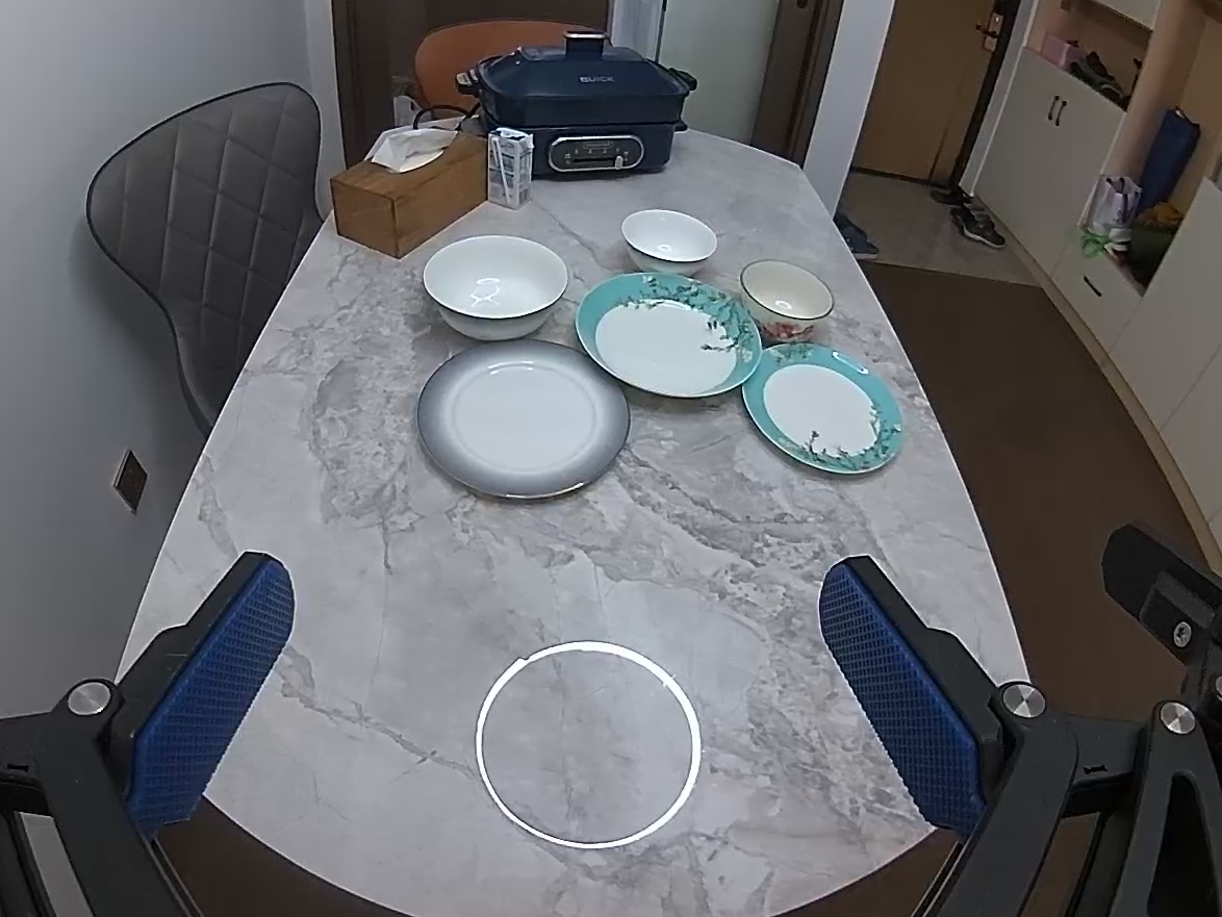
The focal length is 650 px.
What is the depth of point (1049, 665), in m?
1.143
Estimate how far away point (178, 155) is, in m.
0.894
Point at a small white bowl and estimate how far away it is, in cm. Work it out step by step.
Position in the image: (669, 240)
Edges: (621, 235), (716, 248)
Size in pixels = sqrt((716 - 621)**2 + (248 - 235)**2) = 96 px
True size ~ 12.5 cm
Distance from the camera = focal length * true size / size in pixels = 650 * 12.5 / 96 = 84.6 cm
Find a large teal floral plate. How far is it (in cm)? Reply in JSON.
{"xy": [666, 334], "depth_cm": 74.6}
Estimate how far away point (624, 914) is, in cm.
33.0
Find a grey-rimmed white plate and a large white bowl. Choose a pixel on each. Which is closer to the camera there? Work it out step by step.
Grey-rimmed white plate: pixel (524, 417), depth ~ 65.6 cm
Large white bowl: pixel (494, 287), depth ~ 78.9 cm
Depths: 65.6 < 78.9
Closer to the camera: grey-rimmed white plate
